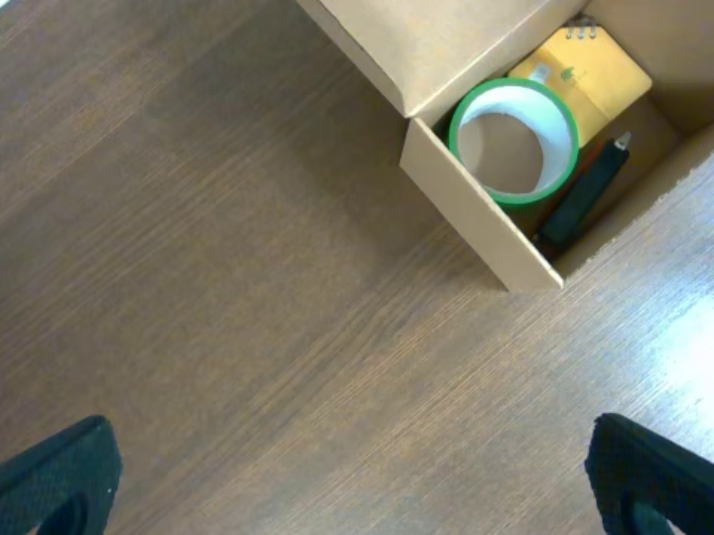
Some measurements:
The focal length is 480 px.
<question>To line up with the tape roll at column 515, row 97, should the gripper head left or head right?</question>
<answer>right</answer>
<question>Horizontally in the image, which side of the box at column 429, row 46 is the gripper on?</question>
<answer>left</answer>
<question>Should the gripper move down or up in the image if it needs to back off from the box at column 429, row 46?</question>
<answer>down</answer>
